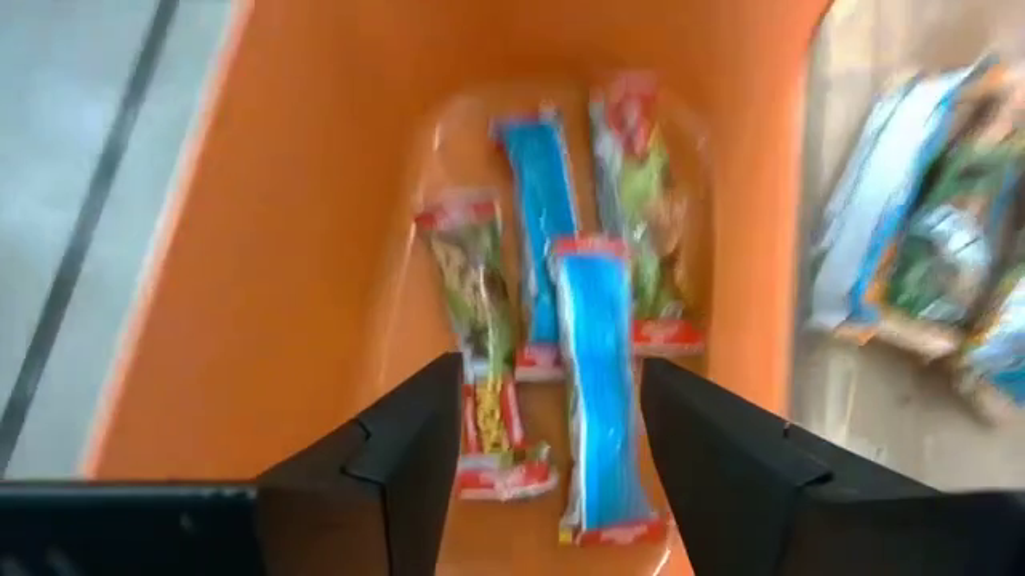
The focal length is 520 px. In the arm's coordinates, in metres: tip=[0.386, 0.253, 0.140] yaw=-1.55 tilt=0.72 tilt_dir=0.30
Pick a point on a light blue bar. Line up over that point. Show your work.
Light blue bar: pixel (599, 384)
Going straight down, the gripper lands at: (602, 424)
Offset right in the image ≈ -0.001 m
Offset up in the image ≈ 0.014 m
Image right, in the arm's axes = (cos(yaw), sin(yaw)) = (cos(-1.55), sin(-1.55)) = (0.021, -1.000)
Image up, in the arm's axes = (-sin(yaw), cos(yaw)) = (1.000, 0.021)
Move = offset right · image right + offset up · image up = -0.001 · (0.021, -1.000) + 0.014 · (1.000, 0.021) = (0.014, 0.001) m
Goal = tip + move = (0.386, 0.253) + (0.014, 0.001) = (0.400, 0.254) m
Length of the move = √(0.014² + 0.001²) = 0.014 m
Lined up already (within 0.02 m)? 0.014 < 0.02, so yes
